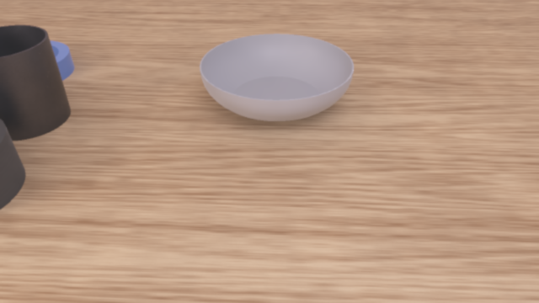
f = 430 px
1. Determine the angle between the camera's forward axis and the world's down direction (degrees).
Roughly 53 deg
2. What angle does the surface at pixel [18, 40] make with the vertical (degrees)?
Roughly 1 deg
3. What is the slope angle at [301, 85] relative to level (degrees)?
Roughly 1 deg
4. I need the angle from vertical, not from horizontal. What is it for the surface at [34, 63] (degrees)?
Roughly 0 deg
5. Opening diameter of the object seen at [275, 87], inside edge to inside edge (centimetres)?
Roughly 16.3cm
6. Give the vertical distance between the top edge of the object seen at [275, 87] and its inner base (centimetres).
Roughly 4.2cm
